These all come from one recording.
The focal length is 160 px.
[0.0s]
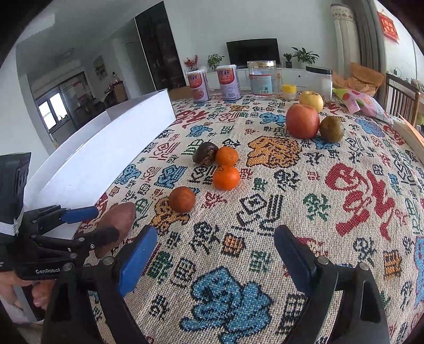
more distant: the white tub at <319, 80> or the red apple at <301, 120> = the white tub
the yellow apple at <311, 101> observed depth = 0.309 m
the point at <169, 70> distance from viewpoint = 2.667 m
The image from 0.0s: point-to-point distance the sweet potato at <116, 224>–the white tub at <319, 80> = 0.555 m
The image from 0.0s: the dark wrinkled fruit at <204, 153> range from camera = 0.231 m
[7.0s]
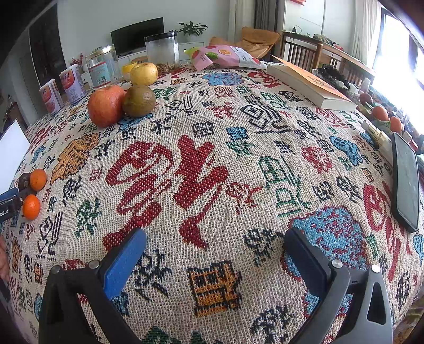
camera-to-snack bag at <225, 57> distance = 0.311 m
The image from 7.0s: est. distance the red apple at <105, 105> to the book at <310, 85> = 0.354 m
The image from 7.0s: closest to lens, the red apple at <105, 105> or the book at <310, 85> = the red apple
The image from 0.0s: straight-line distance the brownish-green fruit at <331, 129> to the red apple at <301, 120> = 0.056 m
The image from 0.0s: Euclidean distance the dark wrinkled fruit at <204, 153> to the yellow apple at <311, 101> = 0.303 m
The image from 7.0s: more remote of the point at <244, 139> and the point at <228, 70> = the point at <228, 70>
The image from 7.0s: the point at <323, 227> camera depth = 0.109 m
